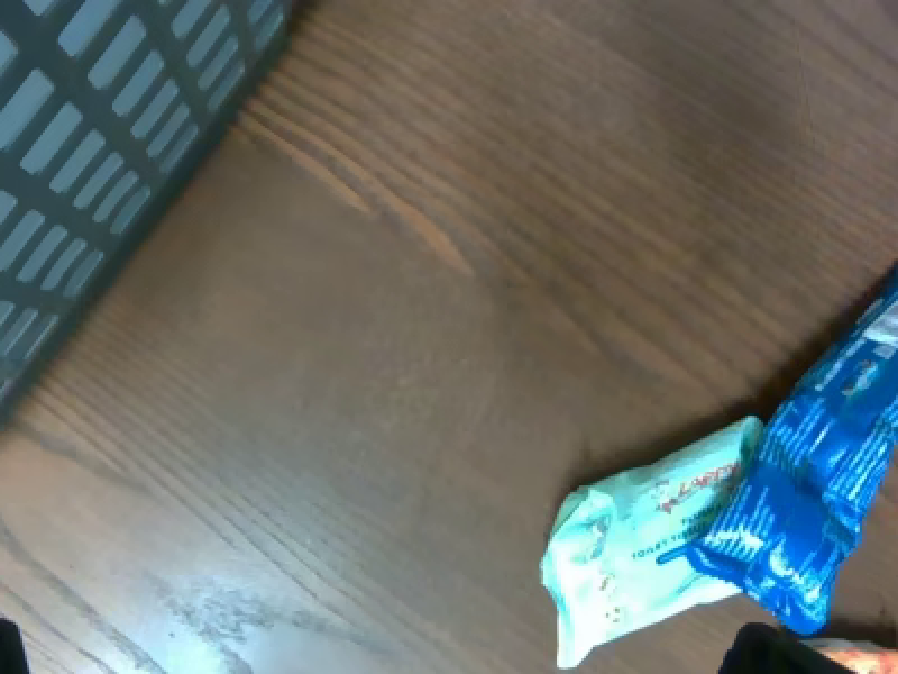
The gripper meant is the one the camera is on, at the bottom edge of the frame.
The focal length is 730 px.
> Say whether the arm needs to shift left or right to align with the pale green packet @ (620,585).
Right
> how far till the fingertips are even with the pale green packet @ (620,585)
Give it in m.
0.187 metres
